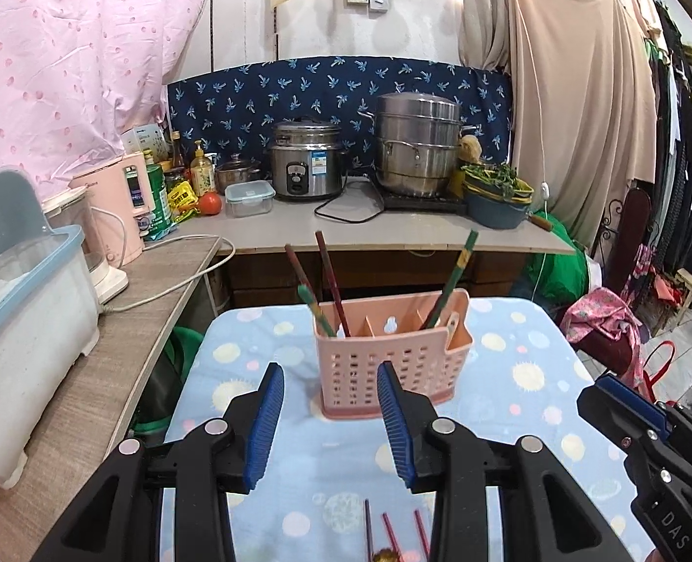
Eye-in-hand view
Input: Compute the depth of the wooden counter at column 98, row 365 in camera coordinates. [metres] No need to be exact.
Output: Somewhere near 0.32 m.
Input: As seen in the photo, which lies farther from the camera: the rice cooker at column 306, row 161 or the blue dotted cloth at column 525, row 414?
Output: The rice cooker is the farther one.
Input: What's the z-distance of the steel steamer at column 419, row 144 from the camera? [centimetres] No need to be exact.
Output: That's 79 cm.
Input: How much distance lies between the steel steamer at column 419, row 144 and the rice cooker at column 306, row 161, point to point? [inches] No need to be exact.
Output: Around 14 in.
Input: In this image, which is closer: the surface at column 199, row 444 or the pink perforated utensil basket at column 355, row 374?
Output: Closer: the surface at column 199, row 444
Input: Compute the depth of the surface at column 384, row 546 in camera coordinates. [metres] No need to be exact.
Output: Estimated at 0.22 m.
